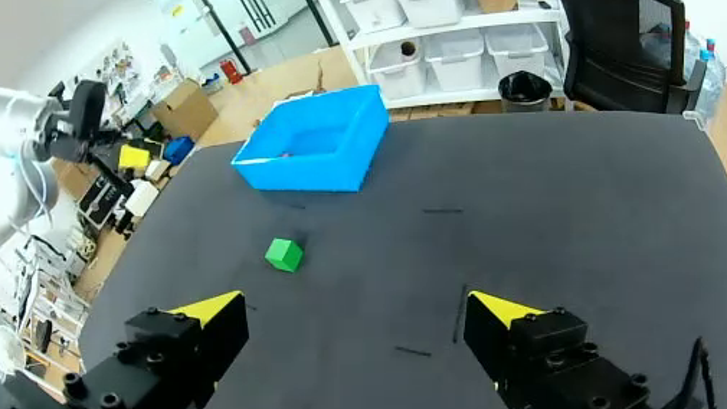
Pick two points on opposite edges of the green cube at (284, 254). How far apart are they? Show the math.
Real size ≈ 4.5 cm
Endpoints: (269, 247), (302, 263)
Size in pixels = √((302 - 269)² + (263 - 247)²) = 37 px
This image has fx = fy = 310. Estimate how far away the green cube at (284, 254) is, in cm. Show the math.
Distance from the camera = focal length · real size / size in pixels = 310 · 4.5 / 37 = 37.7 cm
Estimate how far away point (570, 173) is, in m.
0.298
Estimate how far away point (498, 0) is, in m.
1.047
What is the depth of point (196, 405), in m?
0.054
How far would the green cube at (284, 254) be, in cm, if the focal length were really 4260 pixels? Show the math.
Distance from the camera = focal length · real size / size in pixels = 4260 · 4.5 / 37 = 518.1 cm
